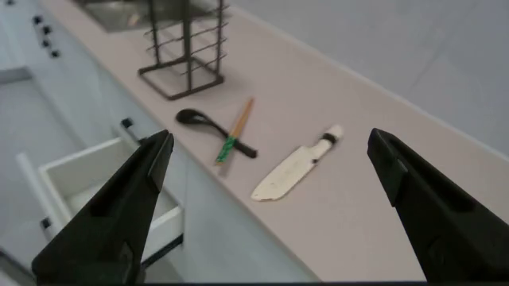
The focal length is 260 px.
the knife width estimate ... 4 centimetres
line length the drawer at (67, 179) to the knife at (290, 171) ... 65 centimetres
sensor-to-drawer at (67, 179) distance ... 72 centimetres
